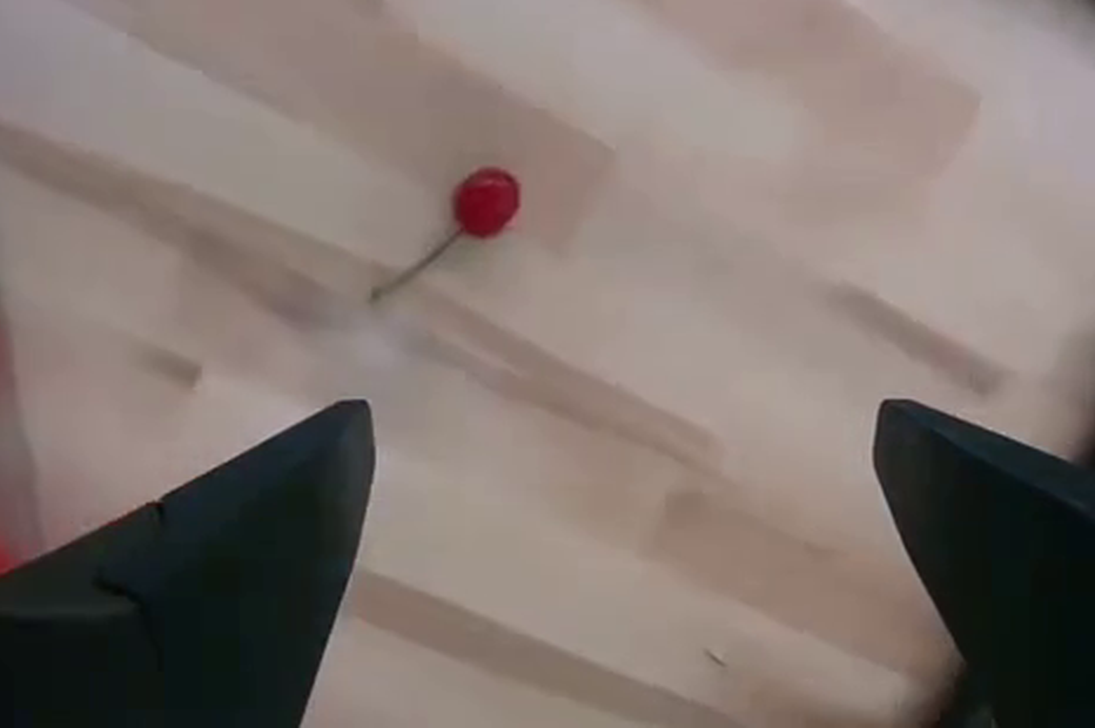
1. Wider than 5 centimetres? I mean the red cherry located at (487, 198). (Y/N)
N
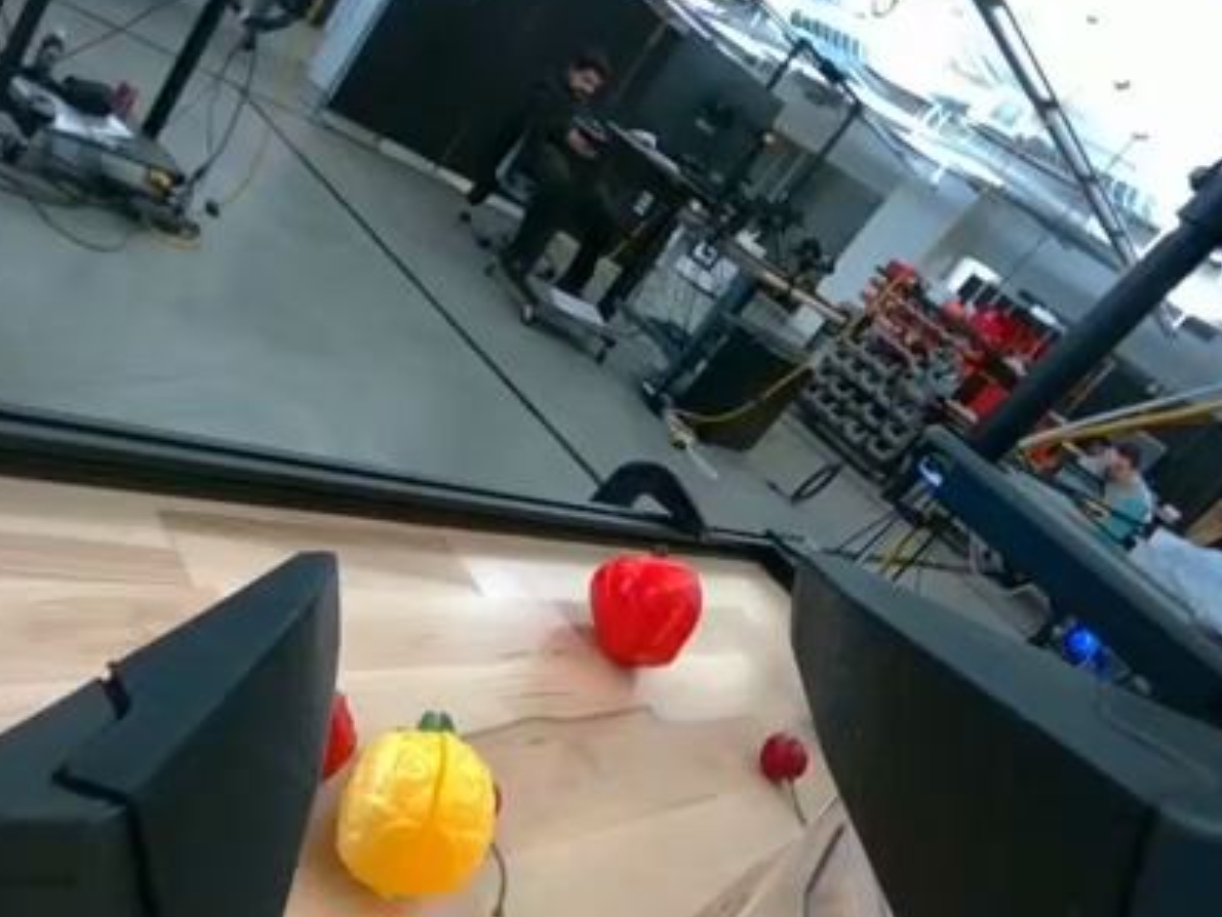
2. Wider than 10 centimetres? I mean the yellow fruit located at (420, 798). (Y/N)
N
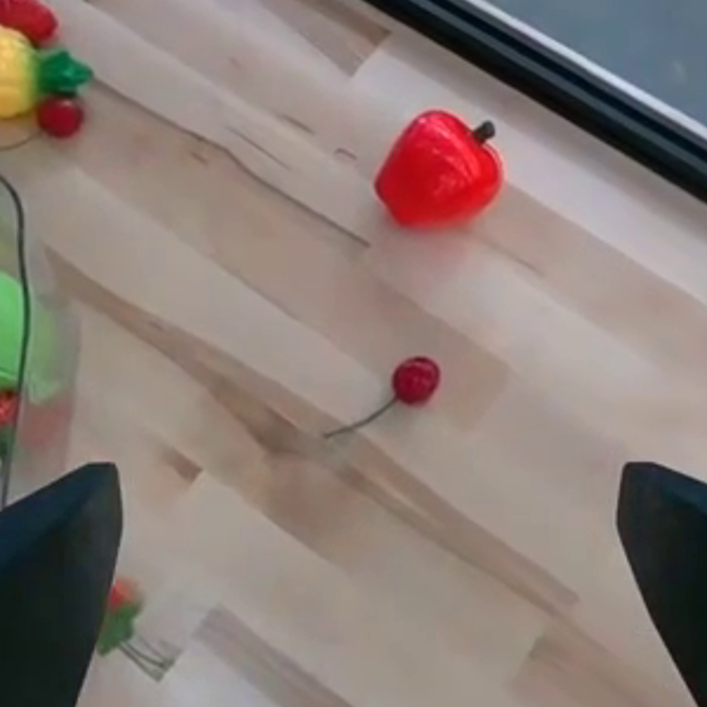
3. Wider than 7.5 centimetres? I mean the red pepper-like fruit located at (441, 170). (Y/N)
N
